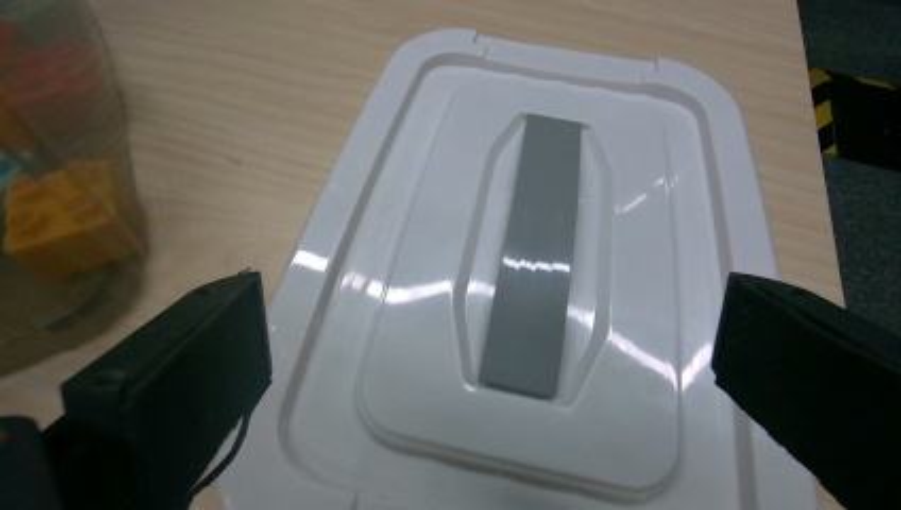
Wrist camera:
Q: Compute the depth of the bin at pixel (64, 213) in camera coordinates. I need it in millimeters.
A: 152
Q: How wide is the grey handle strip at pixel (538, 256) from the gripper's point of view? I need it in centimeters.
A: 2.4
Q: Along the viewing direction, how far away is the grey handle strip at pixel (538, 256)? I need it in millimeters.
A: 165
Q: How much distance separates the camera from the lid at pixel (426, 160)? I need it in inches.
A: 7.7
